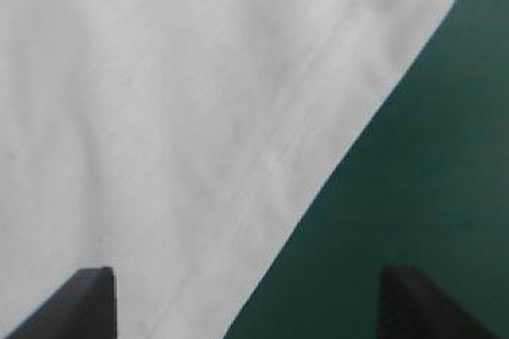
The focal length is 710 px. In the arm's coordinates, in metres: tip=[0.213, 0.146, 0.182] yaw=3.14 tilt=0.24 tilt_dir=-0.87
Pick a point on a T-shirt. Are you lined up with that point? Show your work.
T-shirt: pixel (91, 93)
Where the gripper would land: (288, 184)
Error right in the image ≈ -0.061 m
Error up in the image ≈ 0.025 m
Image right, in the arm's axes = (cos(yaw), sin(yaw)) = (cos(3.14), sin(3.14)) = (-1.000, 0.002)
Image up, in the arm's axes = (-sin(yaw), cos(yaw)) = (-0.002, -1.000)
Move = error right × image right + error up × image up = -0.061 × (-1.000, 0.002) + 0.025 × (-0.002, -1.000) = (0.061, -0.025) m
Goal = tip + move = (0.213, 0.146) + (0.061, -0.025) = (0.274, 0.121) m
Length of the move = √(0.061² + (-0.025)²) = 0.066 m
Lined up (within 0.02 m)? 0.066 ≥ 0.02, so no
